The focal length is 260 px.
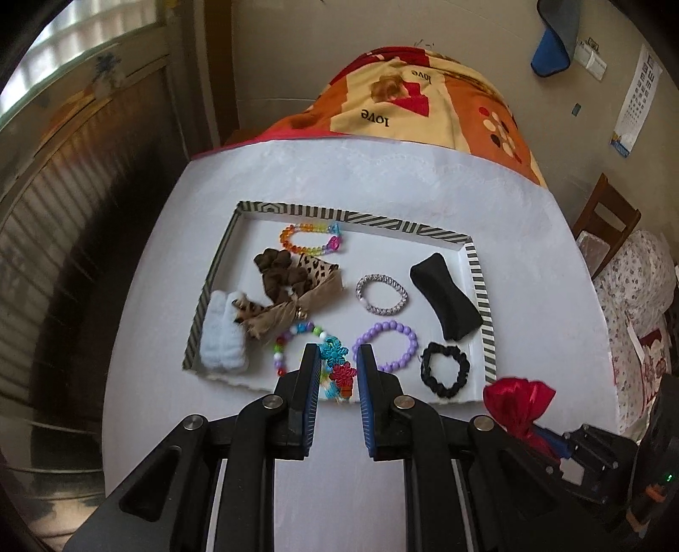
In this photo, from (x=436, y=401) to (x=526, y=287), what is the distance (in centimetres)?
26.3

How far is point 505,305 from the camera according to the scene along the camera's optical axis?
1.093 ft

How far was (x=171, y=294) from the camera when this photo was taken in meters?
0.279

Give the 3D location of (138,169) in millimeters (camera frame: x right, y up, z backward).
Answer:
(-379, 216, -347)

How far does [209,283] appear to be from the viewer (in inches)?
10.29

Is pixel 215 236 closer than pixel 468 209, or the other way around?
pixel 215 236

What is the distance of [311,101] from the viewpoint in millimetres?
594

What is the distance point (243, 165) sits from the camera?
36.2 centimetres

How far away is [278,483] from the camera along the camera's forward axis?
198 mm

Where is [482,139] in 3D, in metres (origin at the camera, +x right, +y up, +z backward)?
(0.289, 0.293, -0.412)

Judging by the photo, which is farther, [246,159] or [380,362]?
[246,159]

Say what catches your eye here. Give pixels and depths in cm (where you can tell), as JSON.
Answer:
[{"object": "striped-rimmed tray", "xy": [477, 271], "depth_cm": 31.5}, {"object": "orange patterned blanket", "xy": [425, 102], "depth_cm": 39.7}, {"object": "white-covered table", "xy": [530, 271], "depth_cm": 37.6}, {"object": "flower-bead bracelet", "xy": [338, 368]}]

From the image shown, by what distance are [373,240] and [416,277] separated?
8.2 cm

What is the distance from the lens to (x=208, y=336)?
229mm

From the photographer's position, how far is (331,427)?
9.26 inches

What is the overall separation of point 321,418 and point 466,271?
10.57 inches

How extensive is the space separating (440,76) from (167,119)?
631mm

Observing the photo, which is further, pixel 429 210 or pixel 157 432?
pixel 429 210
